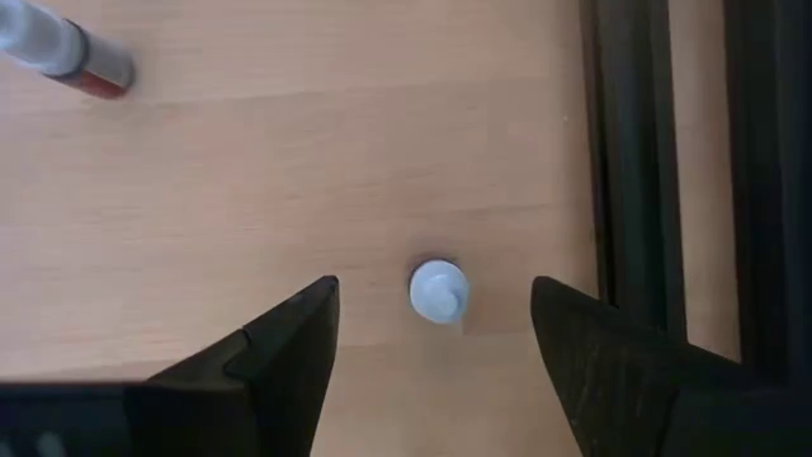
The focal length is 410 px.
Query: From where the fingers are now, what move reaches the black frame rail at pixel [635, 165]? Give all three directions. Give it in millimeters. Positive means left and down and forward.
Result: (-67, -28, 41)
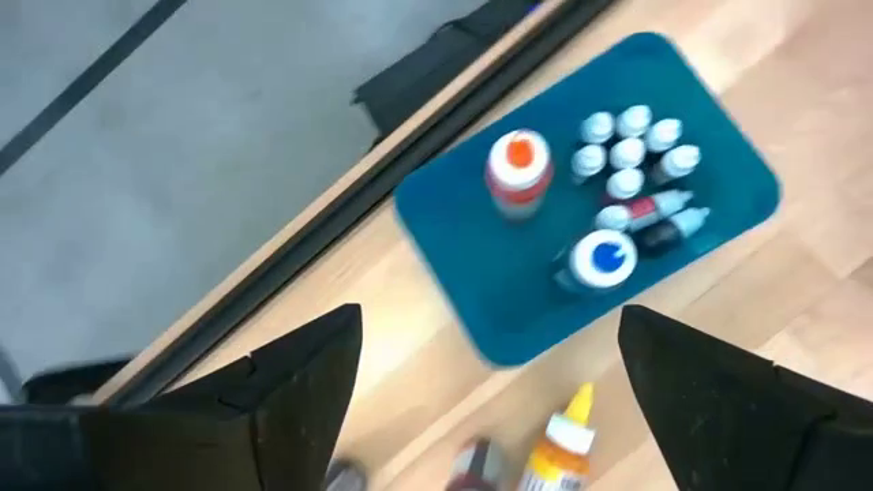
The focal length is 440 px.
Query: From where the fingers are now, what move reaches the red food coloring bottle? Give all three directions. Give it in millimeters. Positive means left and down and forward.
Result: (-28, -19, 127)
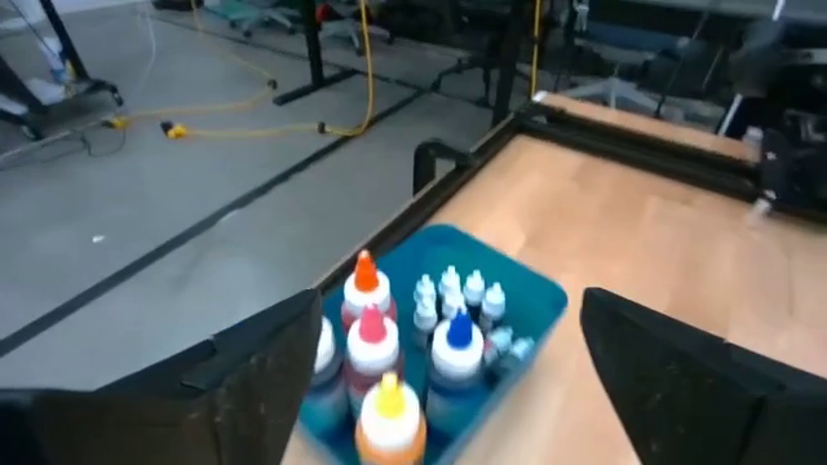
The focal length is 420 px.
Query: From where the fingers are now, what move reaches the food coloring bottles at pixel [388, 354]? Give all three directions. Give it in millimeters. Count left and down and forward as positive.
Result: (26, 78, 90)
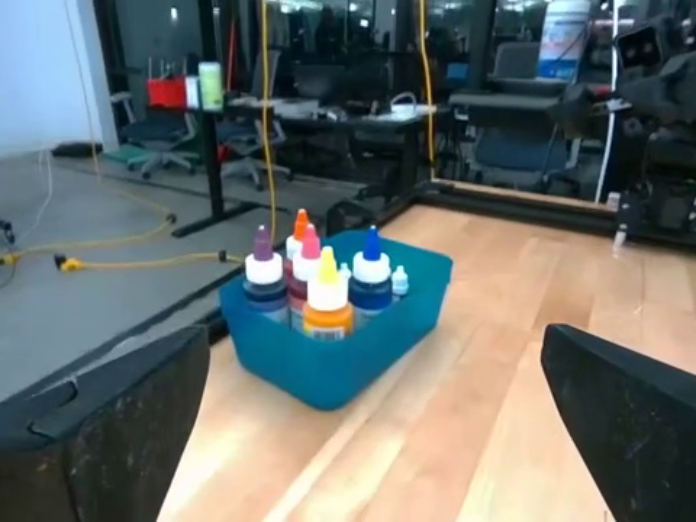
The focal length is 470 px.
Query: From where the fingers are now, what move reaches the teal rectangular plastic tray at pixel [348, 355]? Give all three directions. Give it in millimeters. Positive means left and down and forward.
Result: (3, 114, 188)
